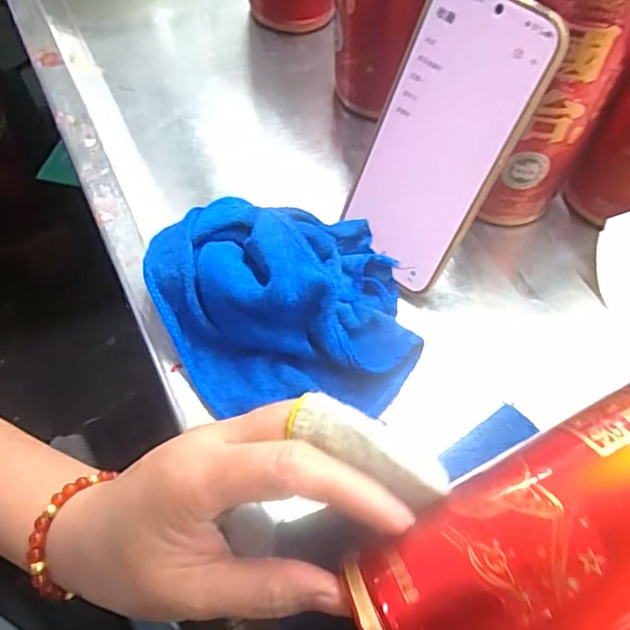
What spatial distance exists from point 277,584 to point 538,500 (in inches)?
3.73

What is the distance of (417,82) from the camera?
1.020 ft

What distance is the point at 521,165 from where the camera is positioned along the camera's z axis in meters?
0.34

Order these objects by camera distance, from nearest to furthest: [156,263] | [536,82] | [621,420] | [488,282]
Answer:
[621,420] → [536,82] → [156,263] → [488,282]

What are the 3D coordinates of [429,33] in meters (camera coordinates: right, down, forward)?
(0.061, -0.144, 0.301)

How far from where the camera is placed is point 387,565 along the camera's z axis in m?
0.17

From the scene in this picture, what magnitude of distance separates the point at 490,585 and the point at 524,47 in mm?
245

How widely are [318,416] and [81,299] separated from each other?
43.15 inches

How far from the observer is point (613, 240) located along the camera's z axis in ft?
1.11

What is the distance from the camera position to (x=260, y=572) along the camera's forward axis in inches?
7.47

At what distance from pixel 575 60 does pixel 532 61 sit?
0.03 m

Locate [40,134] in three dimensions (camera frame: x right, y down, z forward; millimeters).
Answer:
(-488, -314, 1066)

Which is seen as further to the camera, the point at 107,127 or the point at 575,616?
the point at 107,127

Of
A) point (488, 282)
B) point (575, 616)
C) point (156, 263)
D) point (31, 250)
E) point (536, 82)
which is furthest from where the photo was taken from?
point (31, 250)

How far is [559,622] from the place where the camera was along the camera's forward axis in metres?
0.14

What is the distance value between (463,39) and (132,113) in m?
0.27

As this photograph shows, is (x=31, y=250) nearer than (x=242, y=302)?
No

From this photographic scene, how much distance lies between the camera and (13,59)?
152.0 cm

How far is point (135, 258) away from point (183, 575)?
0.23 metres

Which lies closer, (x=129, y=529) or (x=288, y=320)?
(x=129, y=529)

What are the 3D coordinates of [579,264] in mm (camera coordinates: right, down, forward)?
(180, -32, 364)

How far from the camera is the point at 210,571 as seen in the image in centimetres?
19.3

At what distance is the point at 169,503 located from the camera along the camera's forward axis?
18.5 cm
